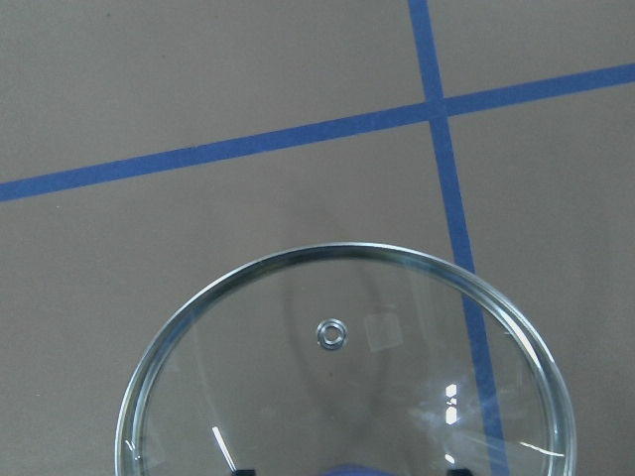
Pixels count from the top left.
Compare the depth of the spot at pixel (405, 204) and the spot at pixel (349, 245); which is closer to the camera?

The spot at pixel (349, 245)

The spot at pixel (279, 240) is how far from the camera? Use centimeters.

Roughly 25.5 centimeters

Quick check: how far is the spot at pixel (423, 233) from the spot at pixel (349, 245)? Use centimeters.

Roughly 7.7 centimeters

